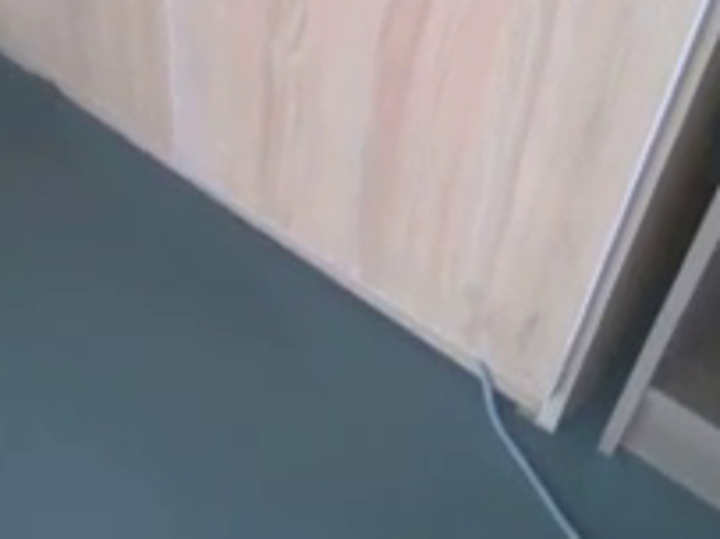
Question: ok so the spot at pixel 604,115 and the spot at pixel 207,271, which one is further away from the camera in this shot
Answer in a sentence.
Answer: Of the spot at pixel 604,115 and the spot at pixel 207,271, the camera is farther from the spot at pixel 207,271.

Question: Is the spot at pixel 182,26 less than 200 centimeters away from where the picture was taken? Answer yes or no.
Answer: Yes

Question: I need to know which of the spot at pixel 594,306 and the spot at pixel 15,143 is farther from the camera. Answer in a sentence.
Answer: Between the spot at pixel 594,306 and the spot at pixel 15,143, the object deeper in the scene is the spot at pixel 15,143.

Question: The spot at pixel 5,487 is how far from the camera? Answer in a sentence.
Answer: The camera sees the spot at pixel 5,487 at a depth of 106.5 centimeters.

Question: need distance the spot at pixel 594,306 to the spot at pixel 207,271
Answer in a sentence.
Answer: The distance from the spot at pixel 594,306 to the spot at pixel 207,271 is 40.8 centimeters.

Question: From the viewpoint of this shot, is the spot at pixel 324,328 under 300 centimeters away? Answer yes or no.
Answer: Yes

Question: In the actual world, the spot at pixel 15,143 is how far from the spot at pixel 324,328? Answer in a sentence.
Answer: In the real scene, the spot at pixel 15,143 and the spot at pixel 324,328 are separated by 40.5 centimeters, point to point.

